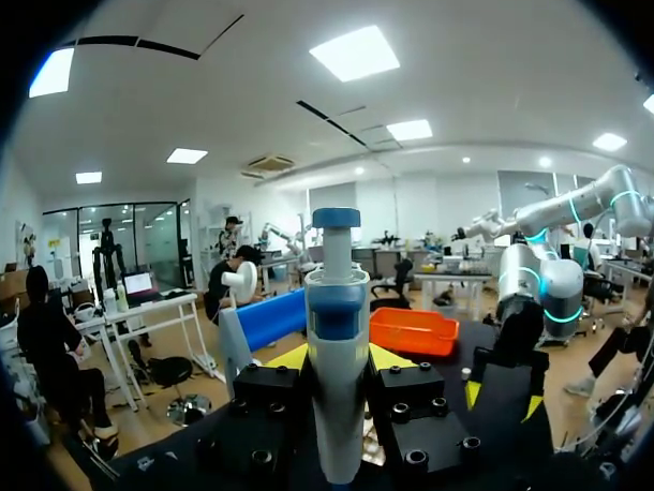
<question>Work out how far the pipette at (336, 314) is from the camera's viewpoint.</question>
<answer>Close to 7.3 cm.</answer>
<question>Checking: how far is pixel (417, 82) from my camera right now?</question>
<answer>Depth: 171.9 cm.</answer>
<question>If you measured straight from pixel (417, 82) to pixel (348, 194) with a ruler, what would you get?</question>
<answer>Around 400.8 cm.</answer>
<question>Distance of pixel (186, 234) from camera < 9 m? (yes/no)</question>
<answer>Yes.</answer>
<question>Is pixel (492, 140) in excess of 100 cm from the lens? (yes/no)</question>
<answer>Yes.</answer>
